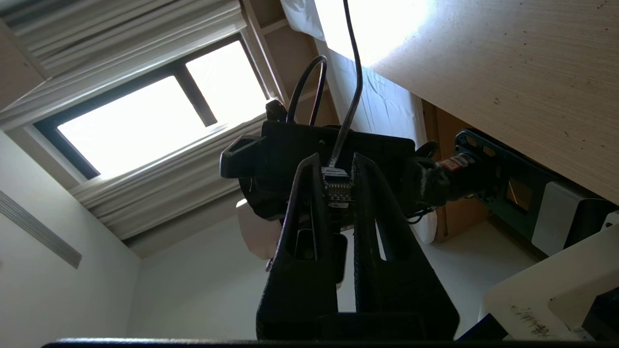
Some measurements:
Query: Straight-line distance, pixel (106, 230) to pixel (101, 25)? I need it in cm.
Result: 146
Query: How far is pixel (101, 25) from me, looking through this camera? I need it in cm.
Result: 172
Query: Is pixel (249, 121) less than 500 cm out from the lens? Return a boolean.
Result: true
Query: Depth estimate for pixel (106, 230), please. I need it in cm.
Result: 235
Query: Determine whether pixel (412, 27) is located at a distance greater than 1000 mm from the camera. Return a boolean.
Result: false
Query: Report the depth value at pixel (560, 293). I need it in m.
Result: 0.33
